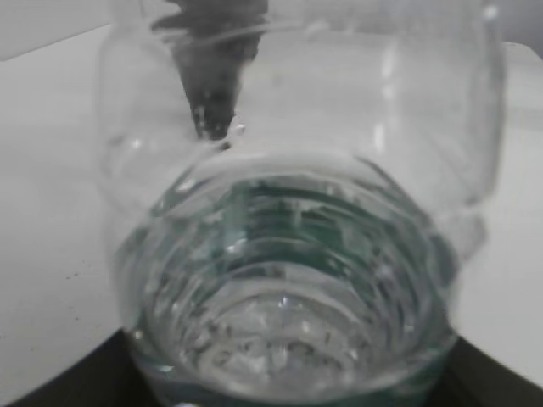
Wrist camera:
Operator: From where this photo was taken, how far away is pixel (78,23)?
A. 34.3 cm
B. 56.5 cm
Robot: B. 56.5 cm
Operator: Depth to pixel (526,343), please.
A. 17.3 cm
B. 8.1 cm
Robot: A. 17.3 cm
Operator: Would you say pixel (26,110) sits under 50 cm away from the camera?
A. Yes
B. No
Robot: A. Yes
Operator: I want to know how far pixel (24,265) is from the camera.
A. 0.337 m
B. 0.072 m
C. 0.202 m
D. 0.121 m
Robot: C. 0.202 m
